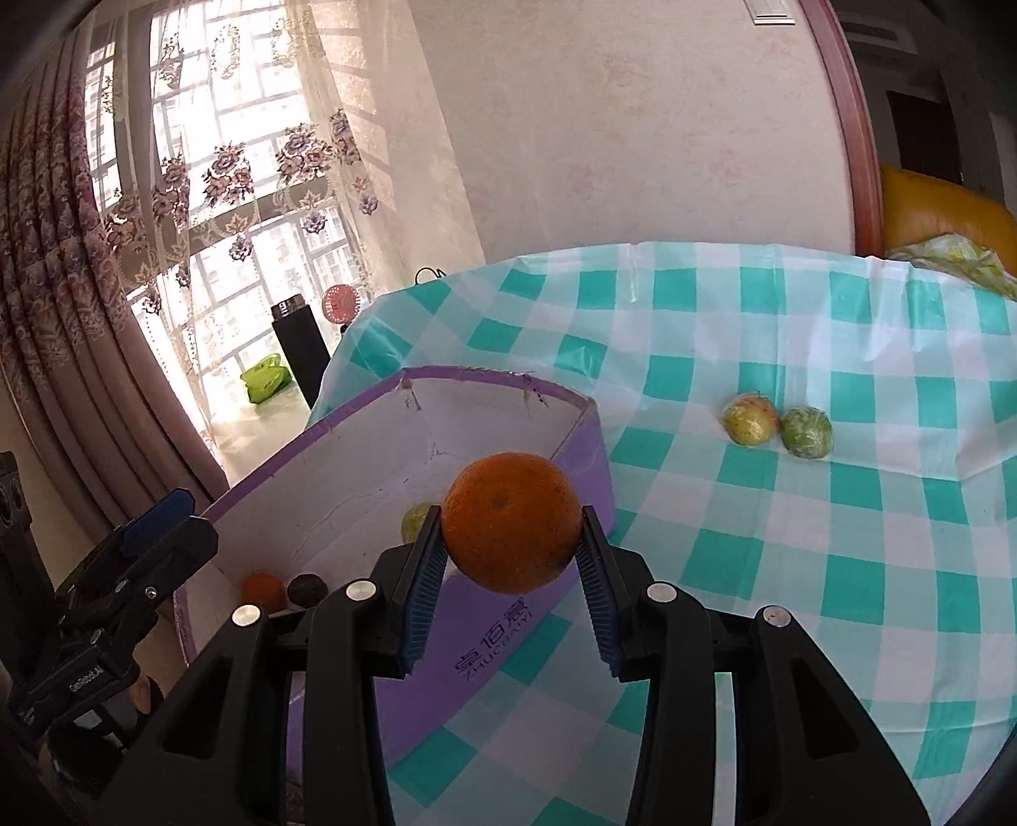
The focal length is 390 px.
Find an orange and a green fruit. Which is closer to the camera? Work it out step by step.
Orange: at (511, 521), depth ≈ 9.9 cm
Green fruit: at (806, 432), depth ≈ 29.5 cm
Compare the depths: 9.9 < 29.5
Answer: orange
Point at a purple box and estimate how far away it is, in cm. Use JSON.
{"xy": [496, 661], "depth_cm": 22.4}
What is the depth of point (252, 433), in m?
0.68
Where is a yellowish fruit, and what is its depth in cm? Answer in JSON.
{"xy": [750, 417], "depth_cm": 33.6}
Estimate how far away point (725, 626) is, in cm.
6.9
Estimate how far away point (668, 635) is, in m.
0.06
